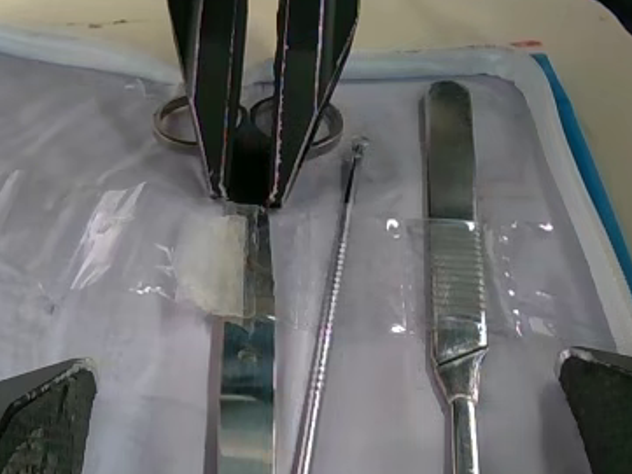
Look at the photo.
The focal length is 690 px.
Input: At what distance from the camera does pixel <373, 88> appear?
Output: It's roughly 0.172 meters from the lens.
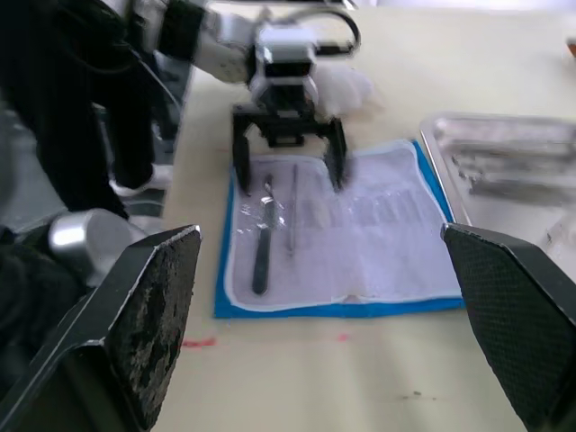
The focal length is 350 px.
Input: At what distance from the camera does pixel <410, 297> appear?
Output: It's roughly 0.245 meters from the lens.
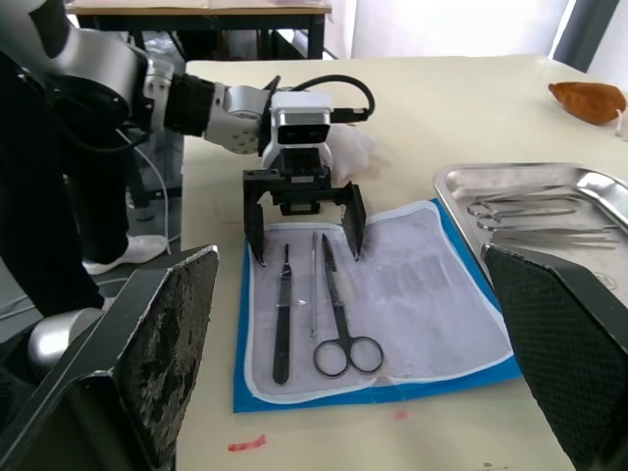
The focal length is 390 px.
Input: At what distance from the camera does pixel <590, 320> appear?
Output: It's roughly 0.063 meters from the lens.
